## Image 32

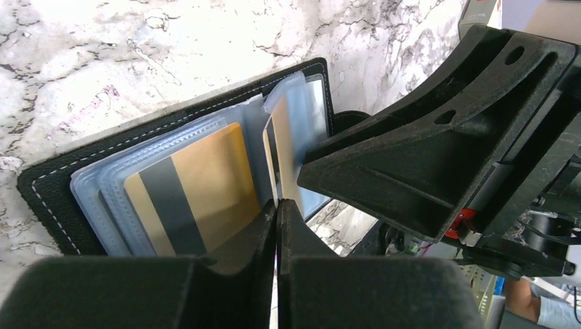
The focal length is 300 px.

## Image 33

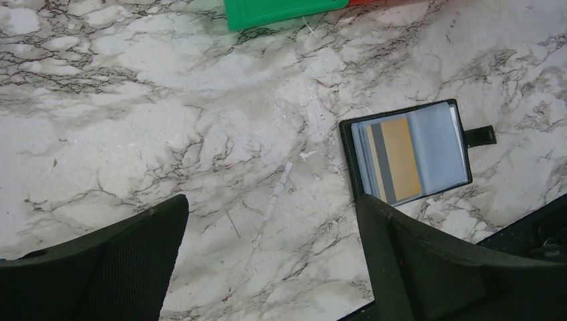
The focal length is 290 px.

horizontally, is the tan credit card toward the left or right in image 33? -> right
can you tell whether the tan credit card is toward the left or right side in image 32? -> left
